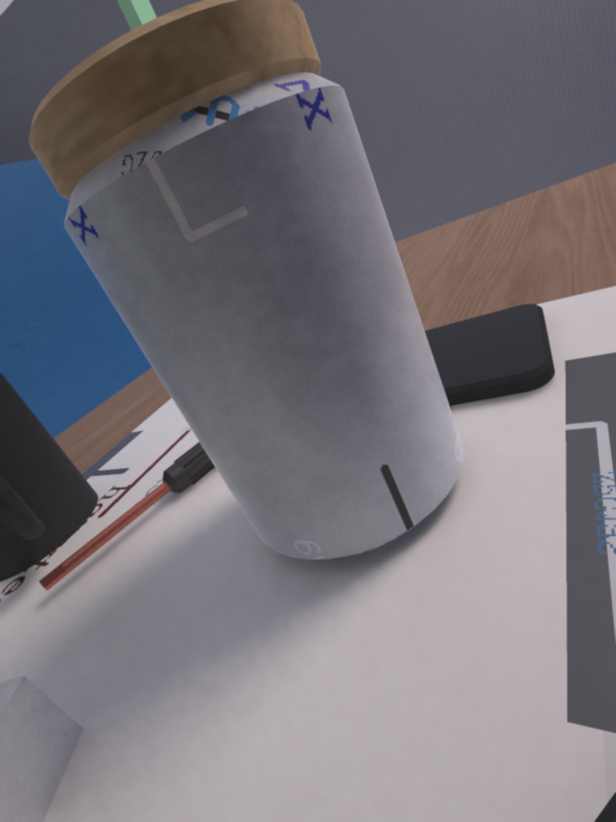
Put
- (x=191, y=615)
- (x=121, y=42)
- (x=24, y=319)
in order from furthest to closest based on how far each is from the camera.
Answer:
1. (x=24, y=319)
2. (x=191, y=615)
3. (x=121, y=42)

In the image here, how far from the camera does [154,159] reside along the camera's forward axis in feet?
0.284

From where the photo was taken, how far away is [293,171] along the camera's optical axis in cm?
9.3

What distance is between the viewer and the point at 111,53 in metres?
0.082

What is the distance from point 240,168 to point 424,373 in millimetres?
71

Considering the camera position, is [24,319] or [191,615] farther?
[24,319]

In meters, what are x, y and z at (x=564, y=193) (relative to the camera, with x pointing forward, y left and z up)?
(0.433, -0.248, 0.211)

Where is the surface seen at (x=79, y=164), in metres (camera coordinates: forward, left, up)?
(0.094, 0.048, 0.052)

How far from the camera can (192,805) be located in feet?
0.315

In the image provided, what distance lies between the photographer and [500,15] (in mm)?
2069

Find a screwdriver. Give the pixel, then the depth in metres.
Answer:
(172, 482), 0.216 metres

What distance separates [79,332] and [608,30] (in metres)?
2.649

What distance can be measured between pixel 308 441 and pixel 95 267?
68mm

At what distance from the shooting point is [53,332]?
0.607 meters

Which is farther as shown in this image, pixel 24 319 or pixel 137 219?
pixel 24 319

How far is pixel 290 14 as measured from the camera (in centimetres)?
9.5

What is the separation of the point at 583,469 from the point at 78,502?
235 millimetres

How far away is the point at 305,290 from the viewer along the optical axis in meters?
0.100
